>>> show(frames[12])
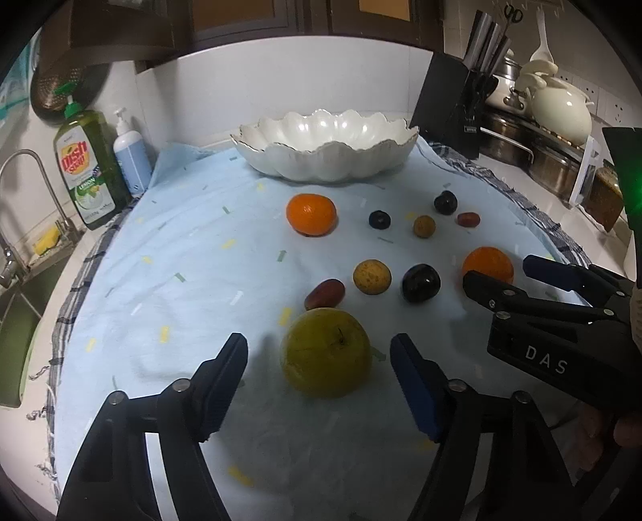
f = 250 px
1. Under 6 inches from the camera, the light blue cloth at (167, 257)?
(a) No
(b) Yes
(a) No
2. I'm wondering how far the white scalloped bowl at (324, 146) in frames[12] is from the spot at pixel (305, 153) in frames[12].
0.9 inches
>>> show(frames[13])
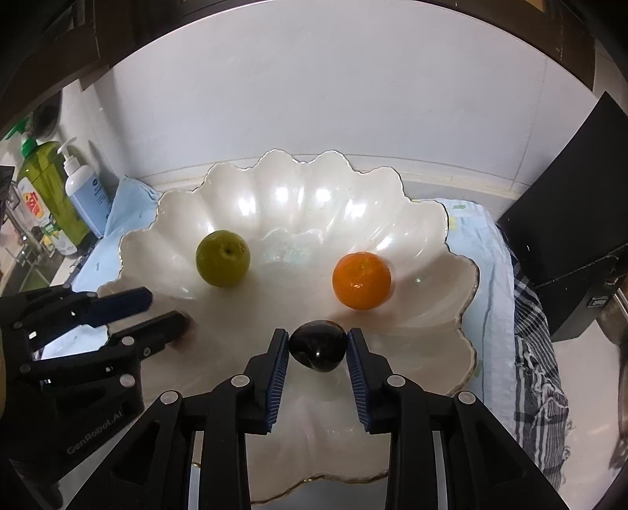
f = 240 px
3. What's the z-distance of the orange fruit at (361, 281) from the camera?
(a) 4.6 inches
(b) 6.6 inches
(b) 6.6 inches
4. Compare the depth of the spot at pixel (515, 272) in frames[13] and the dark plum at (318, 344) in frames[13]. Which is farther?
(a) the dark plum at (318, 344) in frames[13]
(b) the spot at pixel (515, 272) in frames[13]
(b) the spot at pixel (515, 272) in frames[13]
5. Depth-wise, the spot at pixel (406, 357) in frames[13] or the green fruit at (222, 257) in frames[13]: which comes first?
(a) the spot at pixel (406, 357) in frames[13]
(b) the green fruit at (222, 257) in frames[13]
(a) the spot at pixel (406, 357) in frames[13]
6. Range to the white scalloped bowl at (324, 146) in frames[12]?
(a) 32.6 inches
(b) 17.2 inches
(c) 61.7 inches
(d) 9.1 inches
(d) 9.1 inches
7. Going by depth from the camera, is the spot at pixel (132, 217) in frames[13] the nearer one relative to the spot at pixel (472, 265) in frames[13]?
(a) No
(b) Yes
(a) No
